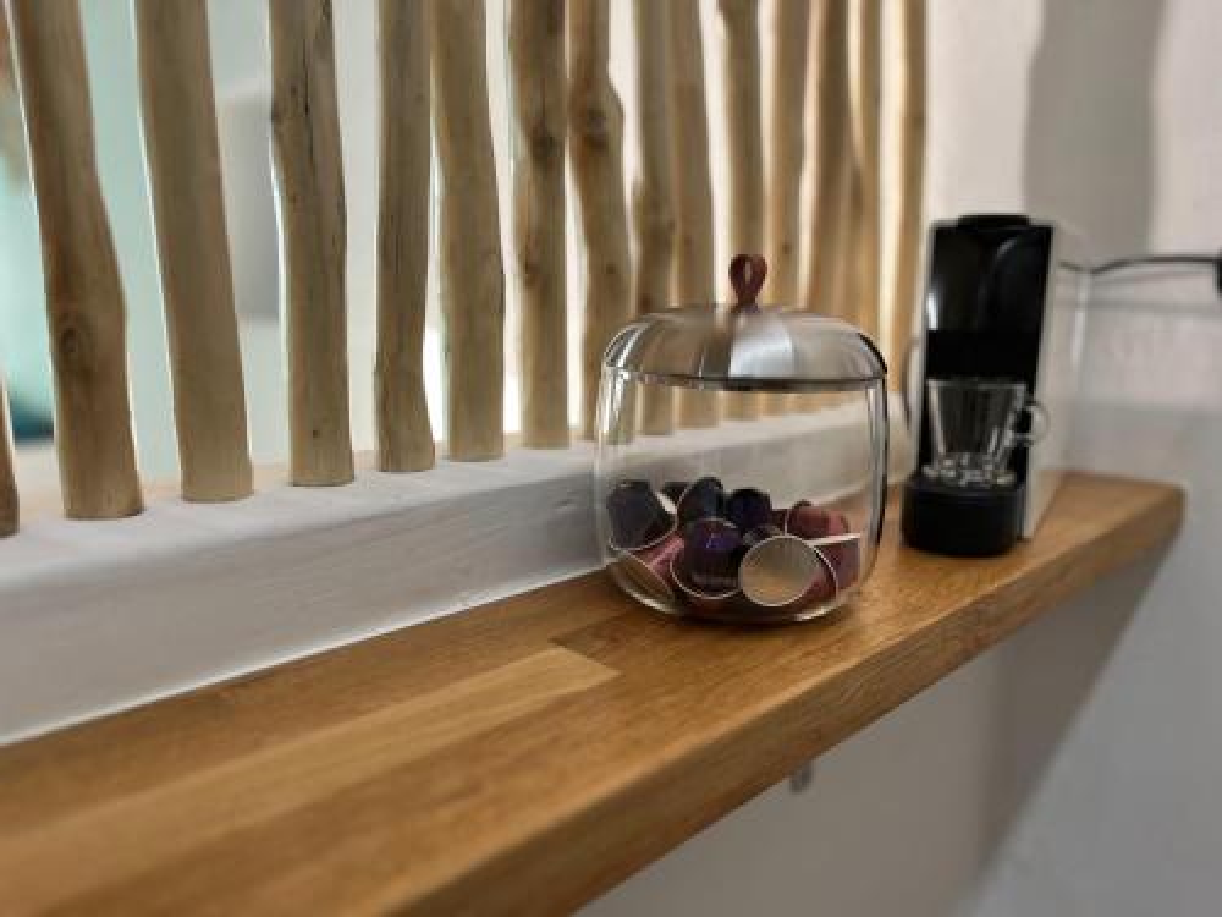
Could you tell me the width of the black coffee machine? 9 cm
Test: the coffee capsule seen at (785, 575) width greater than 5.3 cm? no
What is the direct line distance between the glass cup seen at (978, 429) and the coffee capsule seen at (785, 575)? 20 cm
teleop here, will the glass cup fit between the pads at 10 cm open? yes
